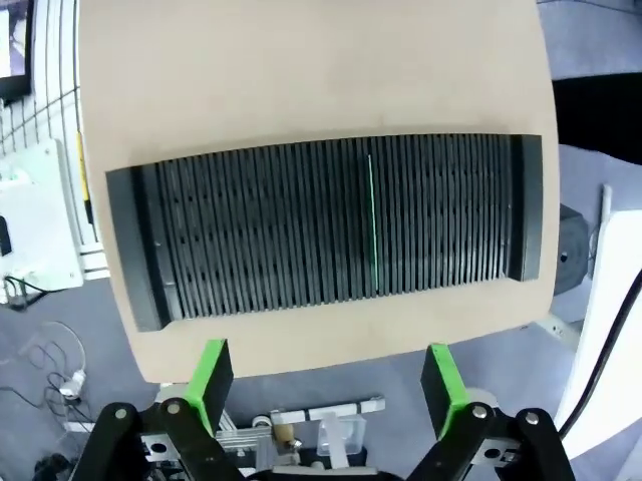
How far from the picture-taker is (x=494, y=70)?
0.371 meters

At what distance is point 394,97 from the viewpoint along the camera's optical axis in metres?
0.370

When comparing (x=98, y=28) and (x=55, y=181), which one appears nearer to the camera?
(x=98, y=28)

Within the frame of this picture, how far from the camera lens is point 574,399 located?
54.6cm

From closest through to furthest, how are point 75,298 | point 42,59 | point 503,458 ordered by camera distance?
point 503,458 → point 42,59 → point 75,298

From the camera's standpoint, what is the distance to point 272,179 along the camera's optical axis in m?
0.359

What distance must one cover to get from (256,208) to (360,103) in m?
0.161

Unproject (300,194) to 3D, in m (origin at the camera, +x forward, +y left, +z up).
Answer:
(0.364, 0.021, 0.057)

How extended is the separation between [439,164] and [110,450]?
38.5 cm

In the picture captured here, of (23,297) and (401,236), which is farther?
(23,297)

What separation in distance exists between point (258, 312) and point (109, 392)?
4.842 feet

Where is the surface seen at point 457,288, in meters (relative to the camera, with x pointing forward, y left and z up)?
(0.434, -0.175, -0.049)

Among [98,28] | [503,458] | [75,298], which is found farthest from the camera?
[75,298]

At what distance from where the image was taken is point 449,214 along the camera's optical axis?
0.388 m

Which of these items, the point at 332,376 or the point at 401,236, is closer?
the point at 401,236

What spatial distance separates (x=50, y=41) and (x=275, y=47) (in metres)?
0.429

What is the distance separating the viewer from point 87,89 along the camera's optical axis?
0.324 meters

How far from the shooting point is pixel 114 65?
0.322 metres

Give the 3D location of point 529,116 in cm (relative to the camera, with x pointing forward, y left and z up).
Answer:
(39.1, -27.2, 17.4)

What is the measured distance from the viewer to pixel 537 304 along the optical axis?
0.463 metres

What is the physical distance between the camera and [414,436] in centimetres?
162.3

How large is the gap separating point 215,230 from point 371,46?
0.872 feet

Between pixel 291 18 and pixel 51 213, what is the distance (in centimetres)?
46.4
